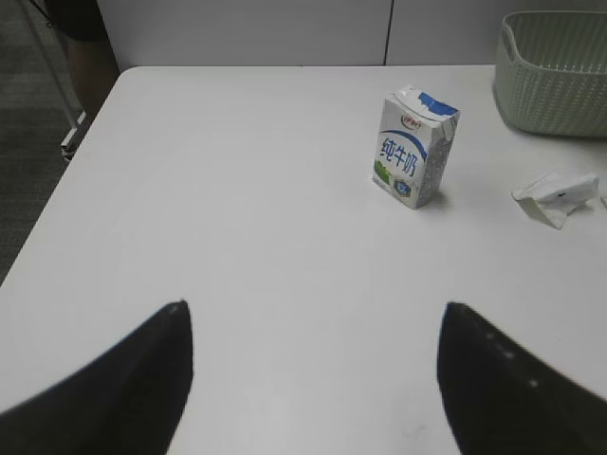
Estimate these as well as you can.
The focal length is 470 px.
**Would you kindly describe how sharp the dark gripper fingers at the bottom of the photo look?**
Blurry and out of focus

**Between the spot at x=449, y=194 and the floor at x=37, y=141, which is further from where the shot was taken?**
floor at x=37, y=141

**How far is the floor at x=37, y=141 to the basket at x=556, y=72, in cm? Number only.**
152.1

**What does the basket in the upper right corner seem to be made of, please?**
Woven-look plastic

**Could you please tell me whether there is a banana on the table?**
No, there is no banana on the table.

